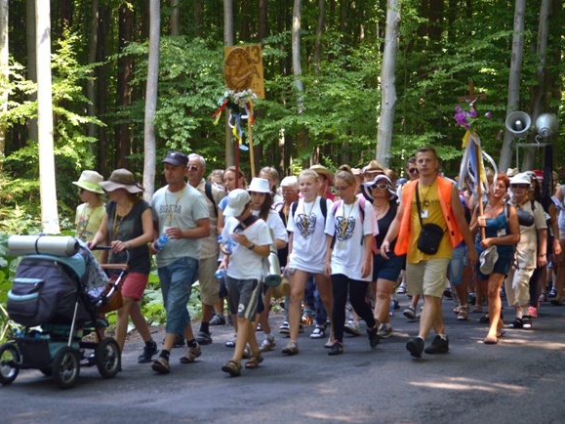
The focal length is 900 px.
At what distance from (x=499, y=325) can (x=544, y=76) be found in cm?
1913

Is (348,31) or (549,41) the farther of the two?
(348,31)

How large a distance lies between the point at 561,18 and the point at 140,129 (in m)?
17.7

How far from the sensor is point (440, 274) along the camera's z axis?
30.4ft

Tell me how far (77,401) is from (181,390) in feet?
3.08

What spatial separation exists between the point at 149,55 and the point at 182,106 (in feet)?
9.59

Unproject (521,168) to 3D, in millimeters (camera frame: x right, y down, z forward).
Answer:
(7675, -1394, 29051)

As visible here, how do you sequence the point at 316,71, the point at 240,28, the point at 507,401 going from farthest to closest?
the point at 240,28 > the point at 316,71 > the point at 507,401

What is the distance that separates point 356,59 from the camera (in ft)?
92.3

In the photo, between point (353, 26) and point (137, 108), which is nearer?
point (137, 108)

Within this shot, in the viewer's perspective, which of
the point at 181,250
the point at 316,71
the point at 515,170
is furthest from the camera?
the point at 316,71

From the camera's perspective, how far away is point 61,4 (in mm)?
40026

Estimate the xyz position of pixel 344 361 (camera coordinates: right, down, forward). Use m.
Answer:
(0.64, 1.55, 9.34)

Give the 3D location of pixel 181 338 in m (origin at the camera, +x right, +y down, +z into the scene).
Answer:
(-1.21, 1.51, 10.83)

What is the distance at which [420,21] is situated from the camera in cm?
2371

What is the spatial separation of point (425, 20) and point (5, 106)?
564 inches

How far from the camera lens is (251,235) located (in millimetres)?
8734

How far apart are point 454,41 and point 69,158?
14.0m

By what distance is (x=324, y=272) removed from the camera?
10.3m

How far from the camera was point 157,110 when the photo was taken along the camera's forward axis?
30763 millimetres

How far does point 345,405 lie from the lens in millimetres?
7051

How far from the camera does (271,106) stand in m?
30.0

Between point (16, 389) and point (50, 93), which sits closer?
point (16, 389)
